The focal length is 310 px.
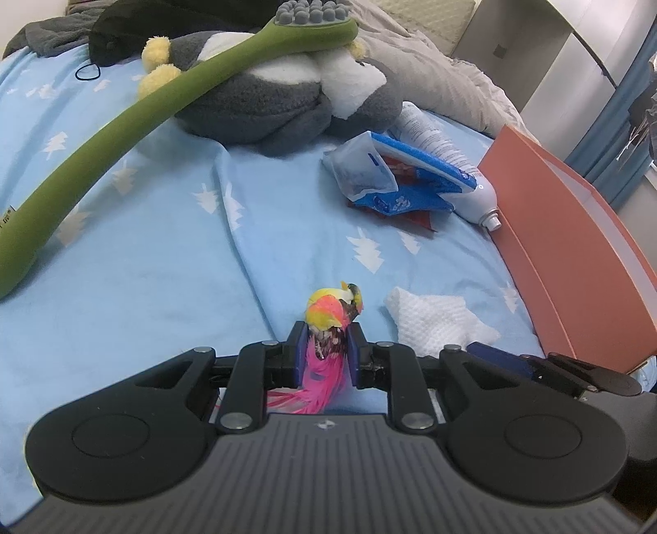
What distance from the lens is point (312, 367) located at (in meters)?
0.145

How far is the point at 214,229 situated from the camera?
8.45 inches

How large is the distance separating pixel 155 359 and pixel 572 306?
34.7 centimetres

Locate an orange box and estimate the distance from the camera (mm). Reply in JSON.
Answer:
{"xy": [575, 246], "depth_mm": 237}

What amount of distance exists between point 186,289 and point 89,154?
0.374 feet

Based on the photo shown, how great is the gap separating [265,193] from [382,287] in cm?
12.4

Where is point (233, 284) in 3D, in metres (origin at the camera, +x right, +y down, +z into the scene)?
(-0.062, 0.016, 0.193)

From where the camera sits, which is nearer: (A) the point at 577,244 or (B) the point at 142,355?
(B) the point at 142,355

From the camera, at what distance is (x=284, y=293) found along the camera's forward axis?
19.8 cm

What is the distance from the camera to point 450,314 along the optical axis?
22.0 cm

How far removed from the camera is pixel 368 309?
8.48 inches

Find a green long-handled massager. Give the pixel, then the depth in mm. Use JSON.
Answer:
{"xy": [123, 127], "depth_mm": 162}

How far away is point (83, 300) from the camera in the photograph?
0.466 feet

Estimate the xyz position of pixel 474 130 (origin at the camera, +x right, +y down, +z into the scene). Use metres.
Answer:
(0.349, -0.308, 0.633)

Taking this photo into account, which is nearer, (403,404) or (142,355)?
(403,404)

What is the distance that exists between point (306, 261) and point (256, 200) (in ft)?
0.224

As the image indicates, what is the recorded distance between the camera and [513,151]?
331 mm

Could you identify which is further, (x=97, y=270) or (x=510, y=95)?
(x=510, y=95)

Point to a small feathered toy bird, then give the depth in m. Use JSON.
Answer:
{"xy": [330, 316], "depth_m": 0.157}

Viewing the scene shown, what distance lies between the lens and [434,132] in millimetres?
380
